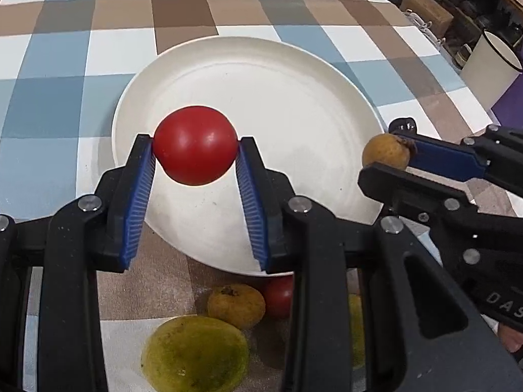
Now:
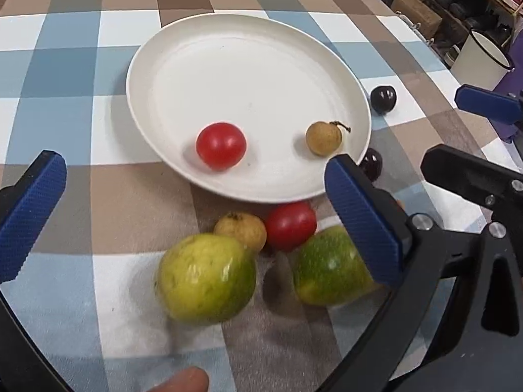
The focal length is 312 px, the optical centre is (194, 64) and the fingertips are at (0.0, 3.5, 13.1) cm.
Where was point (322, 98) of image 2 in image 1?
[336, 132]
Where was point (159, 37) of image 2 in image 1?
[154, 66]
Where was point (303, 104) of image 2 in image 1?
[315, 141]
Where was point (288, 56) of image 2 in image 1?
[299, 84]
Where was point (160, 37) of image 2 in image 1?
[155, 67]
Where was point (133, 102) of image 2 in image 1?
[119, 150]
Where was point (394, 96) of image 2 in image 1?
[414, 128]
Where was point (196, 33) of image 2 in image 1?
[196, 59]
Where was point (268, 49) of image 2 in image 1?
[277, 75]
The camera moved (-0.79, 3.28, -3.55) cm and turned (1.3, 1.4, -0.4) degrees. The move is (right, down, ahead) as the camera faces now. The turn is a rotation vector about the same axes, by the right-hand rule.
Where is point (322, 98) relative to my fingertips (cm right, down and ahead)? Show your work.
In image 1: (336, 132)
Lens distortion: too large to triangulate
Depth by eye ≈ 27.1 cm
Right of the camera ≈ 12.0 cm
Down from the camera ≈ 3.2 cm
From the fingertips = (right, down, depth) − fingertips = (12.0, 3.2, 27.1) − (0.0, 3.5, 13.1) = (12.0, -0.3, 14.0) cm
If I closed now, would that point be between the fingertips? no
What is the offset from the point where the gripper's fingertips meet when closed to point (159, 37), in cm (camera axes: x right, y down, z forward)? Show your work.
In image 1: (154, 66)
Lens distortion: small
With the camera's turn undone = (154, 66) rotated by (-1.3, -1.4, 0.4) degrees = (146, 73)
Disparity in y = 73 − 37 = 36 px
Pixels from centre = 73 − 64 = 9 px
Depth = (focal length × move down − pixels from centre × move ahead) / disparity = (312 × 3.28 − 9 × (-3.55)) / 36 = (1023.36 − (-31.95)) / 36 = 1055.31 / 36 = 29.3 cm
Right of the camera = (x − centre x) × depth / focal length = (159 − 194) × 29.3 / 312 = -3.3 cm
Down from the camera = (y − centre y) × depth / focal length = (37 − 64) × 29.3 / 312 = -2.5 cm
From the fingertips = (right, down, depth) − fingertips = (-3.3, -2.5, 29.3) − (0.0, 3.5, 13.1) = (-3.3, -6.0, 16.2) cm
If I closed now, would that point be between the fingertips? no
